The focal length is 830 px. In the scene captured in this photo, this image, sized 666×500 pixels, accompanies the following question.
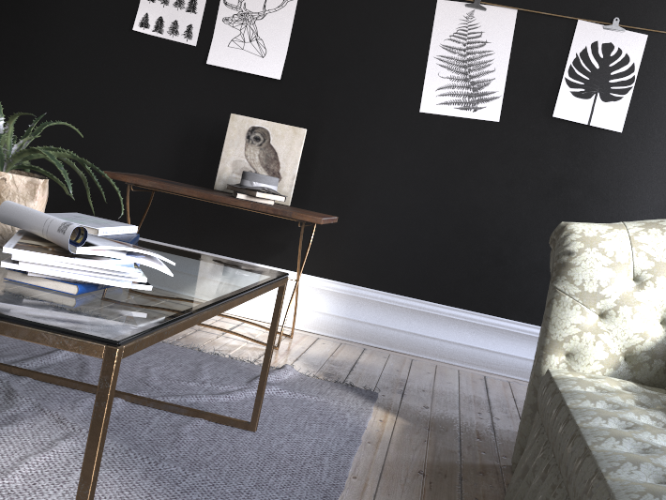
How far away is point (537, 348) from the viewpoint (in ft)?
9.88

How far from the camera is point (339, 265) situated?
4.94 meters

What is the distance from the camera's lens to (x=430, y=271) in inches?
192

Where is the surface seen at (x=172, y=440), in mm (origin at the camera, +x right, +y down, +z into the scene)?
(-501, 595, 2648)

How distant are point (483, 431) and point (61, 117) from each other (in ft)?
10.6

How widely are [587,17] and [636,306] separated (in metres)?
2.38

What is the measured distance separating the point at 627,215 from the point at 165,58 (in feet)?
9.42

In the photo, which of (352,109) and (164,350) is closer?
(164,350)

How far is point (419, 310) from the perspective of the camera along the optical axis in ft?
16.0

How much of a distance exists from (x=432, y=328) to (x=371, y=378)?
90 centimetres

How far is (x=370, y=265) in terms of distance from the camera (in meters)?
4.92

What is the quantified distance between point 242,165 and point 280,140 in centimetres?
26

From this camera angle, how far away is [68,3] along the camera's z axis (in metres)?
5.10

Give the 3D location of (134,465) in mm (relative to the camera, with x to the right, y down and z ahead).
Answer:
(-556, 607, 2389)

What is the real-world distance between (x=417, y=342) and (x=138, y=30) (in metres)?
2.49

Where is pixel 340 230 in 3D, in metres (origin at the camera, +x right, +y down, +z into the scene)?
(0.05, -0.12, 4.93)

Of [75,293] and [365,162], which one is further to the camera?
[365,162]

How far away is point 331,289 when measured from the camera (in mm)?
4940

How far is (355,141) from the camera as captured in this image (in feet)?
16.0

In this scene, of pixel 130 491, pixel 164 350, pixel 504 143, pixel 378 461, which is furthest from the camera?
pixel 504 143

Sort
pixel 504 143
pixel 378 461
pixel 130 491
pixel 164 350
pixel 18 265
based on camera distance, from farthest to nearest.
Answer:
pixel 504 143 → pixel 164 350 → pixel 378 461 → pixel 130 491 → pixel 18 265

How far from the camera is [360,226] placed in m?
4.91

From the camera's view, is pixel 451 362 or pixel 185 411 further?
pixel 451 362
